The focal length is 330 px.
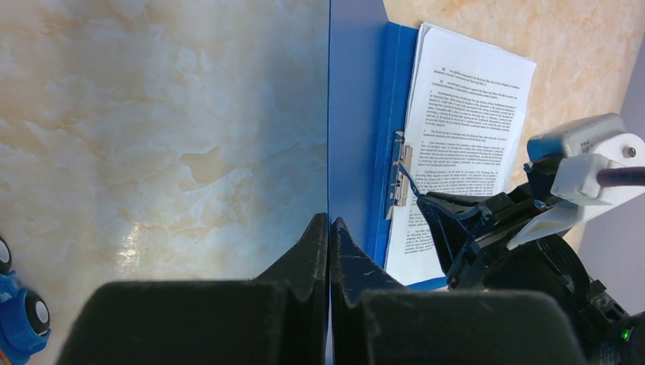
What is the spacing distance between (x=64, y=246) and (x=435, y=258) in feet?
1.292

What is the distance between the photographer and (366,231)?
36.2cm

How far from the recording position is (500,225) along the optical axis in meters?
0.214

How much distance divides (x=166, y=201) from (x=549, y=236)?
0.273m

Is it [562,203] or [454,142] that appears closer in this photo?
[562,203]

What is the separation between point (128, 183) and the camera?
0.771 ft

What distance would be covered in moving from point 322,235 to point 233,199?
0.180m

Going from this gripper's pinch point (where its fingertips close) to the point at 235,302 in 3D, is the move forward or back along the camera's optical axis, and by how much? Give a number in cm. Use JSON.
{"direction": "back", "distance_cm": 11.6}

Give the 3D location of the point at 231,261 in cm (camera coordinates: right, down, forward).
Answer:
(-8.5, 7.0, 29.0)

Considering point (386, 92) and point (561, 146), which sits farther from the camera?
point (386, 92)

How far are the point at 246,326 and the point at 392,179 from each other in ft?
1.129

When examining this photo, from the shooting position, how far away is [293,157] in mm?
299

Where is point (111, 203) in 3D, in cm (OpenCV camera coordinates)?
(-15.4, 1.5, 23.2)

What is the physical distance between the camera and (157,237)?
25.3 cm

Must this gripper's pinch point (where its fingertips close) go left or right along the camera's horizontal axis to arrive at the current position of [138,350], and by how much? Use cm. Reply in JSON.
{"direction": "left", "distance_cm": 1.7}

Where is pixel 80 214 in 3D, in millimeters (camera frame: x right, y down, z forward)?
(-171, 22, 224)

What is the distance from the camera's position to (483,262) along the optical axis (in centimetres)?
21.7

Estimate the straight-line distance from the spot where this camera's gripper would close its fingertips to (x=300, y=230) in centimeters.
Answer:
17.6

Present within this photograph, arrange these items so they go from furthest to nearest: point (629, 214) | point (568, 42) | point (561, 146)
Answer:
point (629, 214) > point (568, 42) > point (561, 146)

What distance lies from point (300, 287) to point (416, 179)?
1.106 ft

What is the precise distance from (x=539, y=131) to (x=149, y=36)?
1.771ft

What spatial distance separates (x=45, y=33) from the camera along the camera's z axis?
0.639ft

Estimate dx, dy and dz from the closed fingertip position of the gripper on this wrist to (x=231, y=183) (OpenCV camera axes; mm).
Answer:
(-80, -18, 125)

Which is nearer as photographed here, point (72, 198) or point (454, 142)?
point (72, 198)

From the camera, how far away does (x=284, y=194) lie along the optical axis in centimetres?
30.2

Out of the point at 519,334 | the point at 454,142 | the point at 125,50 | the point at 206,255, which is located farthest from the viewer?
the point at 454,142

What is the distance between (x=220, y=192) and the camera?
27.2cm
